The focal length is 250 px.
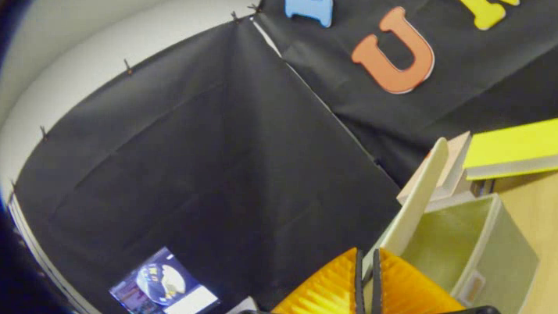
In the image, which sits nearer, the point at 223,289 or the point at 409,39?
the point at 409,39

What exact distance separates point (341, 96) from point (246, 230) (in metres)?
0.797

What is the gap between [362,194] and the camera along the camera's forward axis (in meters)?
1.065

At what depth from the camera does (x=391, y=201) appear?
1.046m

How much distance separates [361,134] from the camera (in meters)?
1.103

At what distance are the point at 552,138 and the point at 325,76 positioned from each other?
97.1 centimetres

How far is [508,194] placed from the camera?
358 millimetres

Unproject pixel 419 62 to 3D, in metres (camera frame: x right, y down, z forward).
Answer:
(0.449, -0.369, 0.692)

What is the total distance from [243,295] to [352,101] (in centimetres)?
112.4

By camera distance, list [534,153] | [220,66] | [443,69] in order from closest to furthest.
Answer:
[534,153] → [443,69] → [220,66]

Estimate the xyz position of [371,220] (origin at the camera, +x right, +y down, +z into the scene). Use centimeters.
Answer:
(39.3, 33.2, 103.5)

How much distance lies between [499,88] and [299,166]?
0.862 metres

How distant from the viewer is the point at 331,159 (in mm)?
1110

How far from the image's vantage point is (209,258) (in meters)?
1.004

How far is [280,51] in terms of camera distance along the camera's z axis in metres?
1.277

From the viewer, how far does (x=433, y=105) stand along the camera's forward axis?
729 mm

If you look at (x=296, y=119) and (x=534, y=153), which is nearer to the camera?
(x=534, y=153)

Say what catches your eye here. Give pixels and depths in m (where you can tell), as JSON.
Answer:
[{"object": "storage box", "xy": [486, 251], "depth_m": 0.163}, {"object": "lid", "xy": [414, 204]}]
